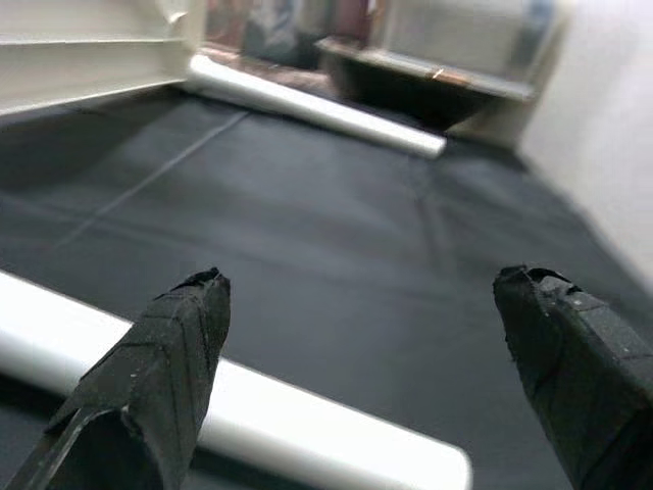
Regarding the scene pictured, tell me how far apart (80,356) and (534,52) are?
31.83 inches

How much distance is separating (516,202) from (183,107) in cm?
44.0

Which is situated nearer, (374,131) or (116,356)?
(116,356)

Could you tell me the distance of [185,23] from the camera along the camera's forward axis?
56.3 cm

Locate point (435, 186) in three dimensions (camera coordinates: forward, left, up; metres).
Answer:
(0.485, -0.130, 0.067)

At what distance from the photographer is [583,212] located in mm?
523

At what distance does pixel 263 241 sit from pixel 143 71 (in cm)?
35.4

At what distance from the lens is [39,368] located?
159 mm

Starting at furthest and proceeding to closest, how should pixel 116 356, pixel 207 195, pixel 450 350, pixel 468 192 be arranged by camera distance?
1. pixel 468 192
2. pixel 207 195
3. pixel 450 350
4. pixel 116 356

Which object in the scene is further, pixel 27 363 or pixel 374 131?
pixel 374 131

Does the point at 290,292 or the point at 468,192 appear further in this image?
the point at 468,192

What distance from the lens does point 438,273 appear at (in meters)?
0.317

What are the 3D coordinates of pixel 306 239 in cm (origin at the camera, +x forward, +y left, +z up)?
(31.7, 1.5, 0.2)

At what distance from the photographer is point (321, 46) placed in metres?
0.831

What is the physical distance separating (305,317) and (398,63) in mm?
594

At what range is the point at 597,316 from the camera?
0.073 metres

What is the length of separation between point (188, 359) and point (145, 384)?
1.5 centimetres

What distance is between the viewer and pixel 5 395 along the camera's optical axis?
0.515 ft

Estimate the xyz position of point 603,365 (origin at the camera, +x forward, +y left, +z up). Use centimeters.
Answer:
(6.5, -4.5, -2.0)

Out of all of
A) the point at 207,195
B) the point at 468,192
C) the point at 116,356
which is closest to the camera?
the point at 116,356

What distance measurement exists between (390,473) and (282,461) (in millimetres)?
41

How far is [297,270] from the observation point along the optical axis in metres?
0.280

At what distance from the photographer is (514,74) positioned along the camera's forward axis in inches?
28.51
